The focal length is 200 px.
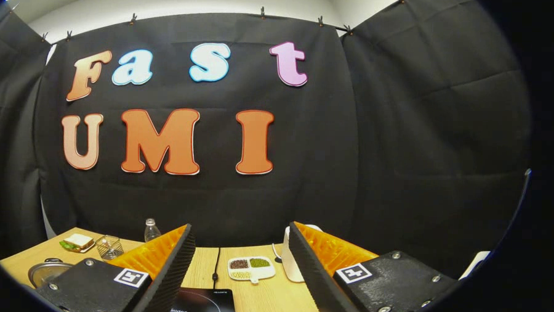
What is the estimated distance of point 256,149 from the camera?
0.870 metres

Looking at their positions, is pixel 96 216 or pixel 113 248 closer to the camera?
pixel 113 248

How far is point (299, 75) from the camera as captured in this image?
0.923 meters

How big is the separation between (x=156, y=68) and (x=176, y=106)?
0.266 meters

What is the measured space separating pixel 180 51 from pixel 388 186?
1235mm

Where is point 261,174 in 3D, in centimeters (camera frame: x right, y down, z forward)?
(-6.6, 9.6, 88.4)

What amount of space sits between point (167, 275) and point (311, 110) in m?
0.957

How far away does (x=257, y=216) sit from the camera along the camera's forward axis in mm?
887

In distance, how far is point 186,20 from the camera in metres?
0.750

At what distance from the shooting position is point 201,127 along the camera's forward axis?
0.793m

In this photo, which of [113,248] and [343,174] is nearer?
[113,248]

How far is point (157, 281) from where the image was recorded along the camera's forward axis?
0.063m

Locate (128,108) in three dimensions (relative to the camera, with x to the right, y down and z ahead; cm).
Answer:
(-66.5, -23.7, 68.6)

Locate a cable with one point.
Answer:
(215, 274)

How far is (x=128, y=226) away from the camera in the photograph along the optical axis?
70.5 centimetres

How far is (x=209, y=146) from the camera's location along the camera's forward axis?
80.9 centimetres

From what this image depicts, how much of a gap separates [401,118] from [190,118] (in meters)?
0.945
